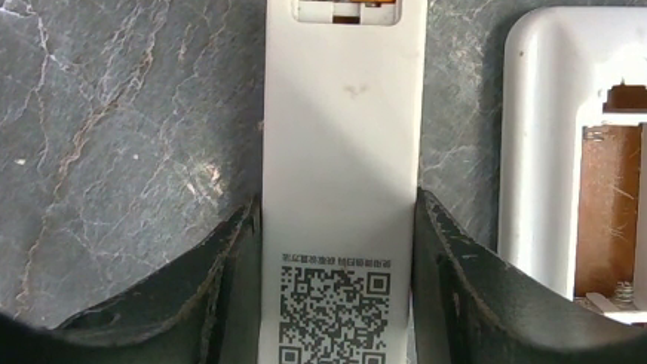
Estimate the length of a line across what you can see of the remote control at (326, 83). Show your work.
Real size ≈ 3.5 cm
Edge pixels: (264, 81), (421, 88)
Size in pixels = √((421 − 264)² + (88 − 81)²) = 157 px
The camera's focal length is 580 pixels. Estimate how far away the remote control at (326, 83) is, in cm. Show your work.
Depth = focal length × real size ÷ size in pixels = 580 × 3.5 ÷ 157 = 12.9 cm
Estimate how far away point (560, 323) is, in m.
0.07
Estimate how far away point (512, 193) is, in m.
0.14
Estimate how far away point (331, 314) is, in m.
0.14
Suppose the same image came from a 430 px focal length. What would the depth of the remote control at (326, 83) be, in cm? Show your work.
Depth = focal length × real size ÷ size in pixels = 430 × 3.5 ÷ 157 = 9.6 cm
